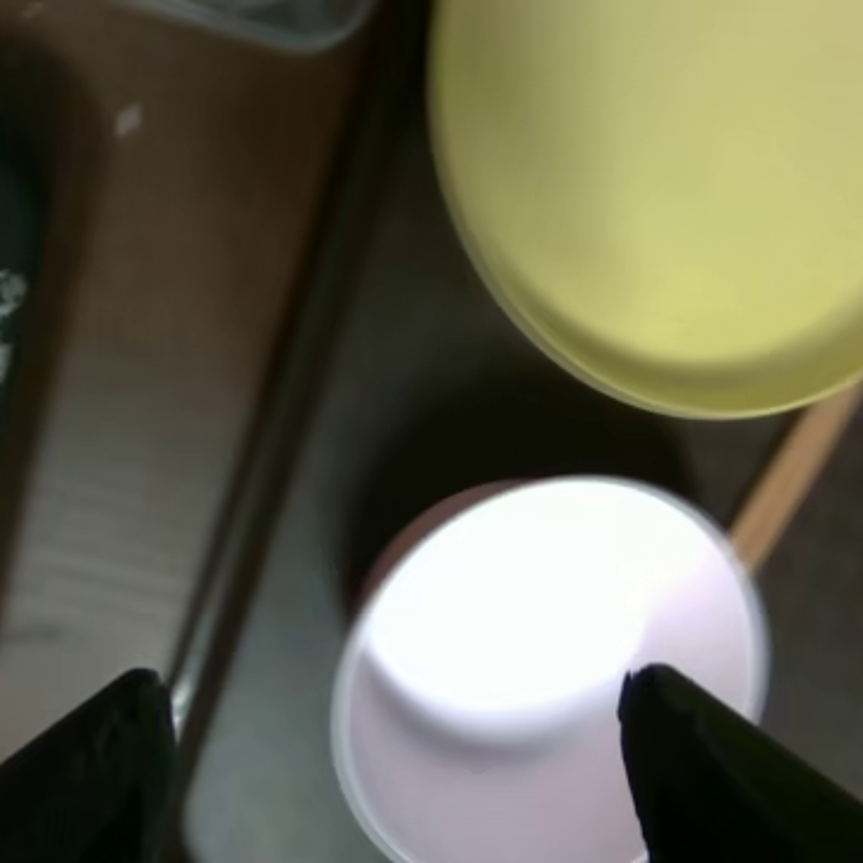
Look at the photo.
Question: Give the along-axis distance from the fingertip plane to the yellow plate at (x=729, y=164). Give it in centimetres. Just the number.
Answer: 18.0

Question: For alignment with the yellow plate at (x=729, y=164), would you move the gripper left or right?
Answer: right

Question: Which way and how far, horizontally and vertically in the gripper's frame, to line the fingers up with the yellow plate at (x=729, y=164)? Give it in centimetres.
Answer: 10.4 to the right and 4.1 up

